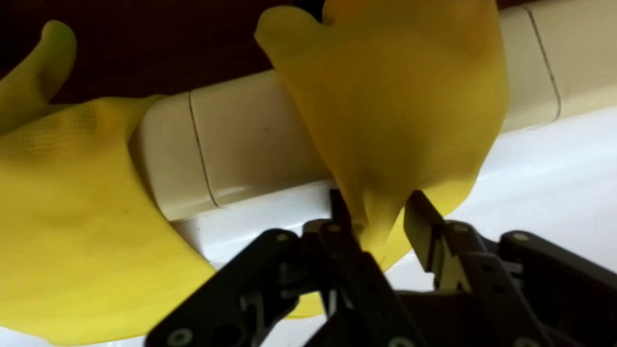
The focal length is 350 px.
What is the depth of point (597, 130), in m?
0.170
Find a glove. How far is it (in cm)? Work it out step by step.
Position in the image: (393, 73)
Opposite edges: (315, 145), (502, 50)
Span in the image = sqrt((502 - 315)^2 + (145 - 50)^2) = 210 px
True span ≈ 8.1 cm
Distance from the camera = focal length * true span / span in the image = 350 * 8.1 / 210 = 13.5 cm
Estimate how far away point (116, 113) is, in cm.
15.4
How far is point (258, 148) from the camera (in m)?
0.152
